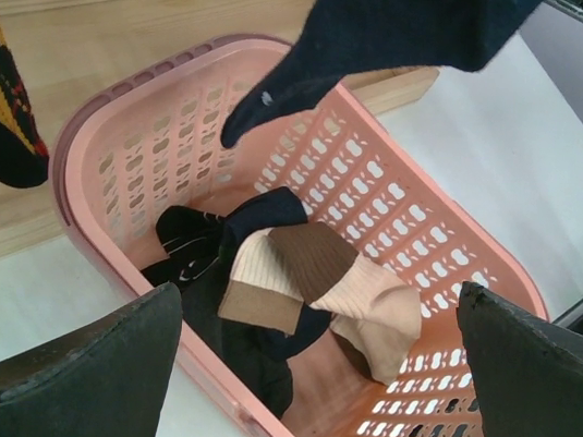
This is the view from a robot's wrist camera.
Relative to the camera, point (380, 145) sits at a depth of 323 mm.
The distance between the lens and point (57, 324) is 366 mm.
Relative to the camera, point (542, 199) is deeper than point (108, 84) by 142 mm.
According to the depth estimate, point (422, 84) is 561 mm from the camera.
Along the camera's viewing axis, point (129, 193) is 321 mm out.
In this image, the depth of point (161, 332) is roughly 132 mm.
